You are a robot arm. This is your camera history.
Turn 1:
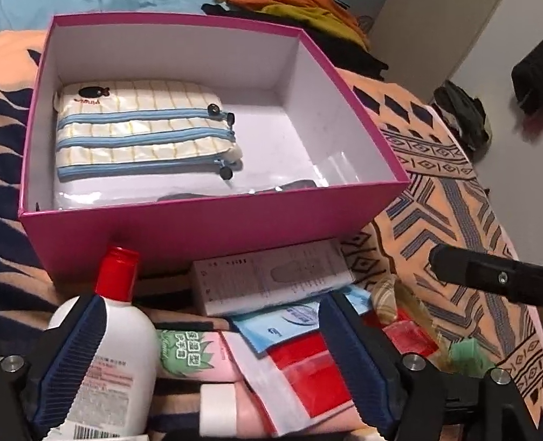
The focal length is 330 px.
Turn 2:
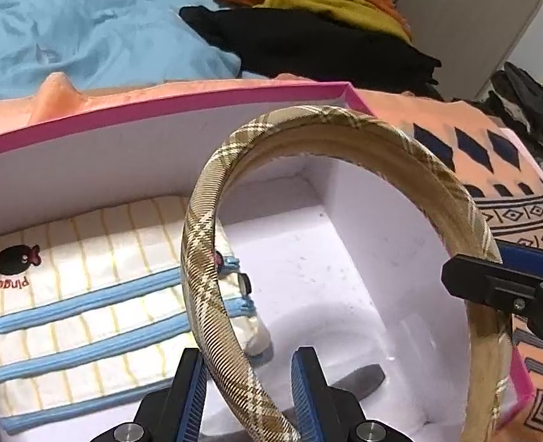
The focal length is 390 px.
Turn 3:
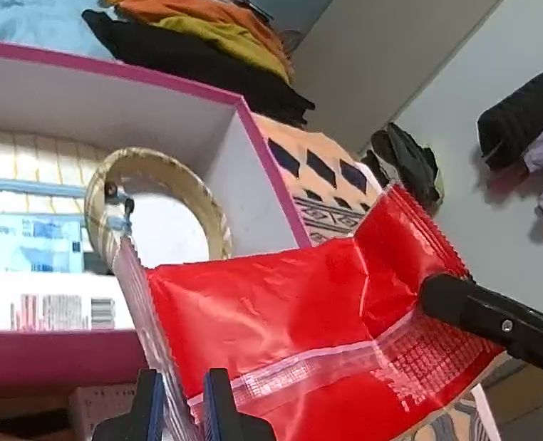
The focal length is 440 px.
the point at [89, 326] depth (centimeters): 24.7
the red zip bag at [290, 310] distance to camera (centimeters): 15.6
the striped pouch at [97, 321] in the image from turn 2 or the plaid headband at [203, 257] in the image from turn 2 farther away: striped pouch
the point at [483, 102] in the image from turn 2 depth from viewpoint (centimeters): 143.8
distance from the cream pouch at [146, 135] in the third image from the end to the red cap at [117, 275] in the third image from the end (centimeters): 18.1
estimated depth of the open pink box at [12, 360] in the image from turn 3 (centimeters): 18.3
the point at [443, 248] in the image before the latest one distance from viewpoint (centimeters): 22.2
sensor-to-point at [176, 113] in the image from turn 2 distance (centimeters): 22.4
